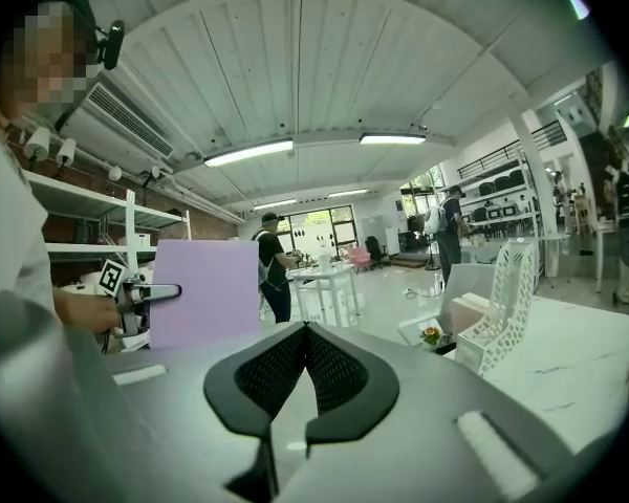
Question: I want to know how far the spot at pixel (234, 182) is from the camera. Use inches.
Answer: 126.2 in.

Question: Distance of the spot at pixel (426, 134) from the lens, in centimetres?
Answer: 232.7 cm.

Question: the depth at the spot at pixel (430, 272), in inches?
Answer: 134.5 in.

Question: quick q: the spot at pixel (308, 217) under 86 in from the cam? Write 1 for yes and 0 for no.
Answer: 0

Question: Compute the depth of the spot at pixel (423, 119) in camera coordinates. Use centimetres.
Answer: 190.8 cm.

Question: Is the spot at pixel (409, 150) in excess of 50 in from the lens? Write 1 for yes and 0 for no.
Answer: 1

